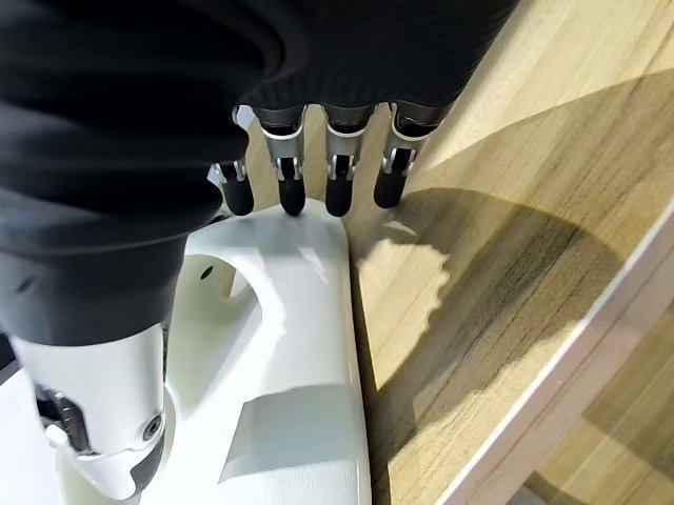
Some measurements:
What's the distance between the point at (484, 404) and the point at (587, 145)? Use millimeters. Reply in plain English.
Straight-line distance, the point at (484, 404) to the point at (587, 145): 67 mm.
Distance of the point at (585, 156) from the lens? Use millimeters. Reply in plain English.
The point at (585, 156) sits 80 mm from the camera.
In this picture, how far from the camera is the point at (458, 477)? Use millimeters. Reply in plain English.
From the lens, the point at (458, 477) is about 83 mm away.
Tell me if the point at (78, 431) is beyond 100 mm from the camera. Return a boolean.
False
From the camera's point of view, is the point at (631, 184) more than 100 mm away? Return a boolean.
False
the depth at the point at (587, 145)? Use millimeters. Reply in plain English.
The point at (587, 145) is at a depth of 80 mm.
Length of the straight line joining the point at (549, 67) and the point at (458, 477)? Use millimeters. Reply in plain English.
Going straight from the point at (549, 67) to the point at (458, 477) covers 116 mm.
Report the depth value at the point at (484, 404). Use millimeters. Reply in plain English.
Measured from the camera, the point at (484, 404) is 82 mm away.
